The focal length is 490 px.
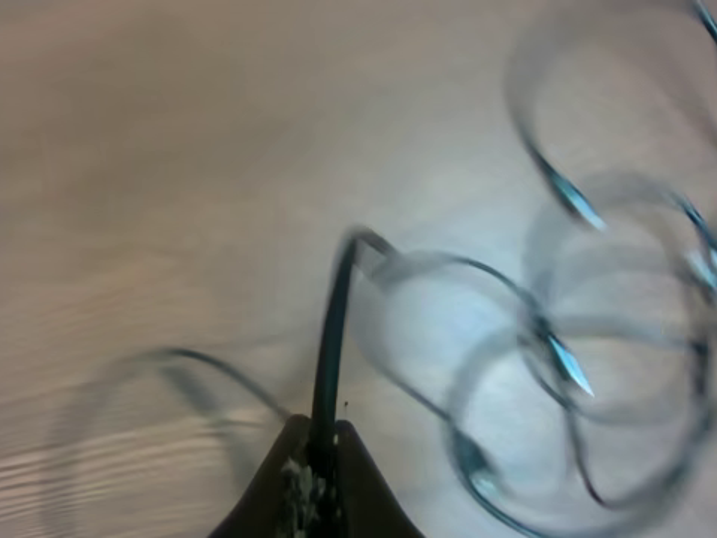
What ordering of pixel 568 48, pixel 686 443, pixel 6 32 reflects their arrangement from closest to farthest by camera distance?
1. pixel 686 443
2. pixel 568 48
3. pixel 6 32

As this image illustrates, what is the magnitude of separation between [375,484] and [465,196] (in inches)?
10.95

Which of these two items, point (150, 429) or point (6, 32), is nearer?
point (150, 429)

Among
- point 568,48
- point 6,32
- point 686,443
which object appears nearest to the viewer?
point 686,443

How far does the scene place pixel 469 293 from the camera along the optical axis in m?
0.32

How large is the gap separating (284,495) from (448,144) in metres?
0.30

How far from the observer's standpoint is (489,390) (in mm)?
306

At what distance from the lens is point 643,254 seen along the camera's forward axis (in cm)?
31.2

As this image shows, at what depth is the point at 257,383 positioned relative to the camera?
31.6cm

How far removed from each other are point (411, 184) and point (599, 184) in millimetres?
119

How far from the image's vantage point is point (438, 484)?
0.30 m

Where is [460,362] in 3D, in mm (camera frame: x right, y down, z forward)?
(64, 59, 309)

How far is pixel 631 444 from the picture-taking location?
297 millimetres

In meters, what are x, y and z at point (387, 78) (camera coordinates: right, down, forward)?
(0.020, -0.133, 0.340)

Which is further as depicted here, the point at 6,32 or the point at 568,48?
the point at 6,32

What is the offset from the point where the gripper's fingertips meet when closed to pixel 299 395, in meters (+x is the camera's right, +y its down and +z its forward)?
(-0.032, 0.048, 0.219)

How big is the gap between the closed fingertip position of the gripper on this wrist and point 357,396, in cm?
22.1

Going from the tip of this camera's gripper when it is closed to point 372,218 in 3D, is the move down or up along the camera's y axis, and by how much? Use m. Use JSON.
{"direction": "up", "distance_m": 0.067}

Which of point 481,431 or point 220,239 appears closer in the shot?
point 481,431

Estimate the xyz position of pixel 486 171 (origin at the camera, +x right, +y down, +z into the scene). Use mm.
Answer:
(84, -64, 326)

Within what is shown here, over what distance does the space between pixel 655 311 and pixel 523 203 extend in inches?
4.01

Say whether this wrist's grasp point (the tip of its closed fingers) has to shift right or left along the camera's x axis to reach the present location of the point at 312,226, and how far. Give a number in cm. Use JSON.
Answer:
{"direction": "left", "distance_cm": 2.4}

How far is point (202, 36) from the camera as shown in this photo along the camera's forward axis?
355 millimetres

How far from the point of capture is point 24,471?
317 millimetres

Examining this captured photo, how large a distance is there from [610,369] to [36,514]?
0.39 metres

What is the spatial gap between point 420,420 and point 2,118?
1.260 ft

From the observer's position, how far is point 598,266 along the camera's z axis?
0.31 metres
